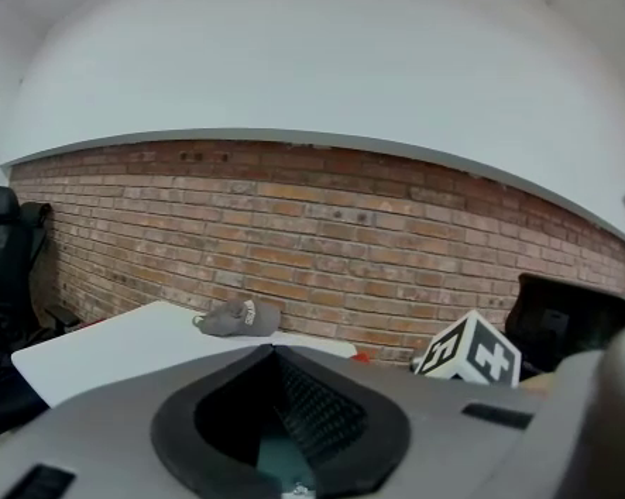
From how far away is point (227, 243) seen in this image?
2.441 ft

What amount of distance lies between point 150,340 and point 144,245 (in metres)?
0.472

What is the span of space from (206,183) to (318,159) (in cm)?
43.6

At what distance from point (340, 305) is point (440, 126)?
0.685 meters

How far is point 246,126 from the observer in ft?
1.935

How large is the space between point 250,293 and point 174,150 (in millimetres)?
689

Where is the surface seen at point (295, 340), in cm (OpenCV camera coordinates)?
(-5.2, 31.9, 71.6)

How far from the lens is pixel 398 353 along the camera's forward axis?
76.6 cm

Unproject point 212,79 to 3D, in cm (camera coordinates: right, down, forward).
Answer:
(-33.4, -61.6, 57.7)

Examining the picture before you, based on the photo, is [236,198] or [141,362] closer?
[141,362]

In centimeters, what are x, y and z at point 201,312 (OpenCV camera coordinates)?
(-43.5, 25.8, 75.5)

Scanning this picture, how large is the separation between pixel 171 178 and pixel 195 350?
683mm

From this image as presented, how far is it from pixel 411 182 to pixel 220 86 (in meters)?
0.757

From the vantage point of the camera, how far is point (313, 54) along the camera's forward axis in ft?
1.892

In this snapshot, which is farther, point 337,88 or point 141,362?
point 337,88

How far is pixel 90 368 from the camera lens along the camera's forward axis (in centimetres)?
28.0

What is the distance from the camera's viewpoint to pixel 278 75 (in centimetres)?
58.0

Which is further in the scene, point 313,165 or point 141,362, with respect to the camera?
point 313,165

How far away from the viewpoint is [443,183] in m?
0.742

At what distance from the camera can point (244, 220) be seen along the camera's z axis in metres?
0.741

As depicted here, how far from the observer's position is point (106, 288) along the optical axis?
29.75 inches
